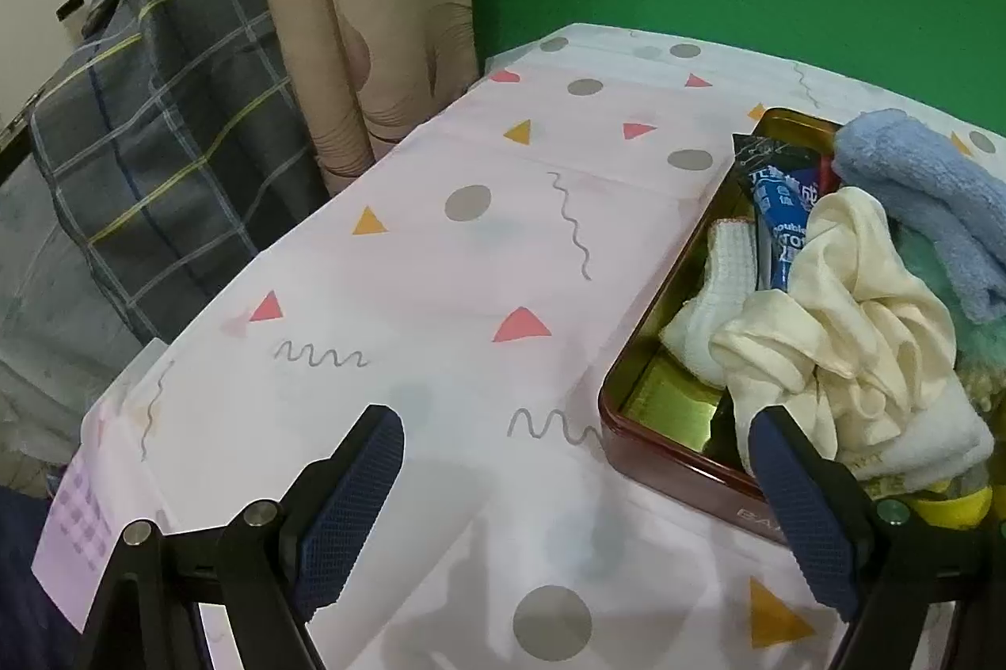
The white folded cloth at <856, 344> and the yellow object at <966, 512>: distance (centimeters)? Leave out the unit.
10.1

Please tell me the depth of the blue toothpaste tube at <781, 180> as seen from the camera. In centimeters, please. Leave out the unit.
21.0

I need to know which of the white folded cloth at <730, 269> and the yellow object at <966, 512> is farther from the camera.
white folded cloth

